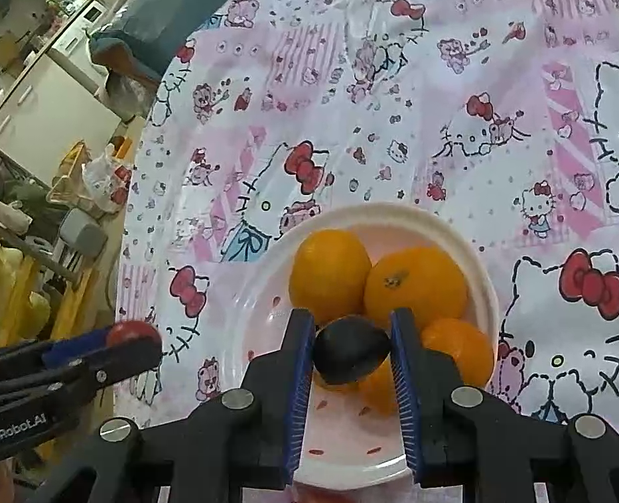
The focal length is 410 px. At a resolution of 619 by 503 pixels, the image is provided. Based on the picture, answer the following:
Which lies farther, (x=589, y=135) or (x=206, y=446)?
(x=589, y=135)

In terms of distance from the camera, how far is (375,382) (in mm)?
222

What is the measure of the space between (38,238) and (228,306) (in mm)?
2208

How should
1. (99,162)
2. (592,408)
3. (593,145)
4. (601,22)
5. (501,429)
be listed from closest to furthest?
(501,429)
(592,408)
(593,145)
(601,22)
(99,162)

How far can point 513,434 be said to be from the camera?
62 millimetres

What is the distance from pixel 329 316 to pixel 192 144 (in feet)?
1.07

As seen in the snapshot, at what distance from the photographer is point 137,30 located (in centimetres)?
45.4

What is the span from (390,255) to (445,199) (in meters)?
0.07

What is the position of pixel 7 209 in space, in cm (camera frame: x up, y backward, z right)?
(11.6, -111.9, -104.2)

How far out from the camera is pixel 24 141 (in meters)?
1.91

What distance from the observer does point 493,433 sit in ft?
0.21

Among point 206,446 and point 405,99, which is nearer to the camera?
point 206,446

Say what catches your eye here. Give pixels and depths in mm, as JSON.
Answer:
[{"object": "dark plum-like fruit", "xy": [352, 351], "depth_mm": 114}]

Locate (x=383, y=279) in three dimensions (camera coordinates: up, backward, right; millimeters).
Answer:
(-16, -229, 42)

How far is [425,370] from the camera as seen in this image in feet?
0.29

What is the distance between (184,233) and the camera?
0.40m

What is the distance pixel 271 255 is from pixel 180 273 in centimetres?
10.6

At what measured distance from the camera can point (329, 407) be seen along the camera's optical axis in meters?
0.27
